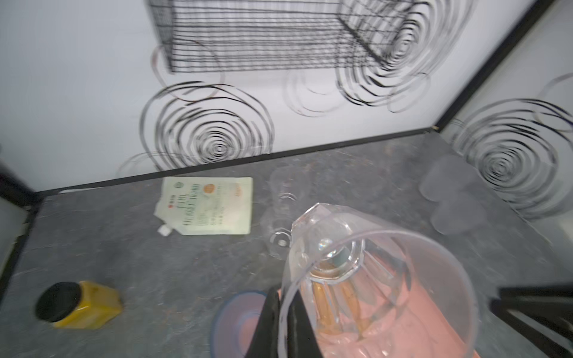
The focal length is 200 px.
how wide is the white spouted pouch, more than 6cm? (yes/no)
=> Yes.
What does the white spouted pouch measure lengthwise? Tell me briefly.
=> About 21.2cm.
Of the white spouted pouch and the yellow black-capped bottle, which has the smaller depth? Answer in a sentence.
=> The yellow black-capped bottle is nearer the lens.
